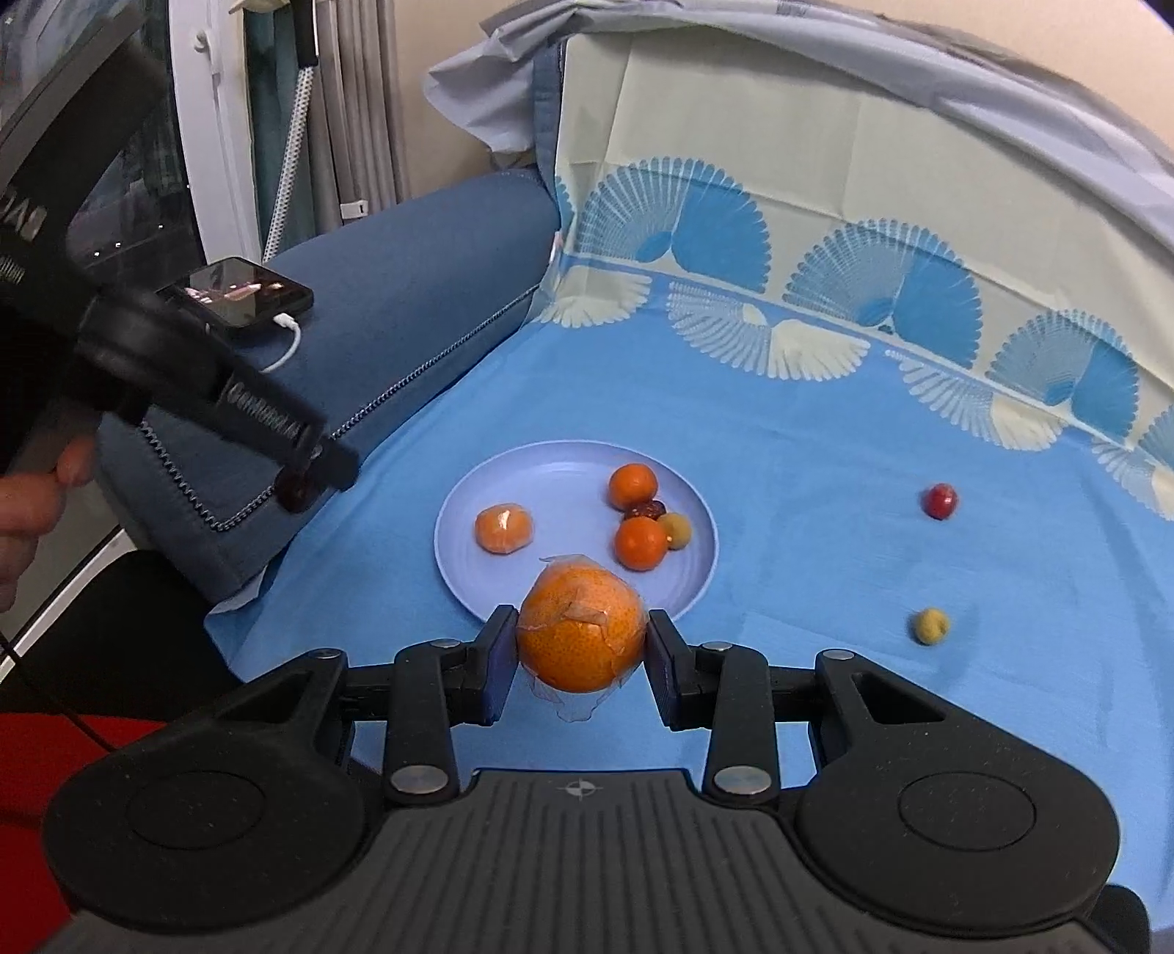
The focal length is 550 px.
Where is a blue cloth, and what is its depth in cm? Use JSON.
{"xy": [1029, 571], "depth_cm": 36.4}
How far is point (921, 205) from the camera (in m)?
0.51
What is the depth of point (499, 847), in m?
0.05
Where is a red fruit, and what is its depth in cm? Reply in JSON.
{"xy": [939, 501], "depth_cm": 41.4}
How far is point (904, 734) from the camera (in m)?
0.06
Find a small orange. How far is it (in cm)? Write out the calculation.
Position in the image: (642, 541)
Edges: (640, 516), (640, 571)
Size in pixels = 571 - 516 = 55 px
Real size: about 3.7 cm
Distance from the camera = focal length * real size / size in pixels = 550 * 3.7 / 55 = 37.0 cm
